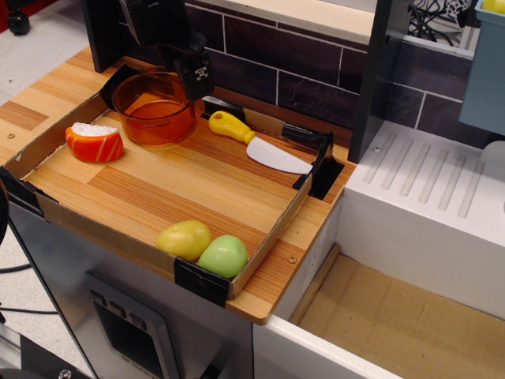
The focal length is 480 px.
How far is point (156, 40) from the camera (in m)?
0.409
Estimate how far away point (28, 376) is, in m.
0.254
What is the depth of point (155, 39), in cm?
41.0
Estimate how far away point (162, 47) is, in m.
0.466
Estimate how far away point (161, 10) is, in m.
0.396
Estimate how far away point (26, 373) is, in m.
0.255
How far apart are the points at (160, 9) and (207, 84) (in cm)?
8.0
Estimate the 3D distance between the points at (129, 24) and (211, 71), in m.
0.079
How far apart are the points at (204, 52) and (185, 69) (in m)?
0.022
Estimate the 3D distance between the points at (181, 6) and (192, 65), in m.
0.048
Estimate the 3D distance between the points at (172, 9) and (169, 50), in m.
0.074
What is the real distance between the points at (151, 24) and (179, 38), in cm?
2.5
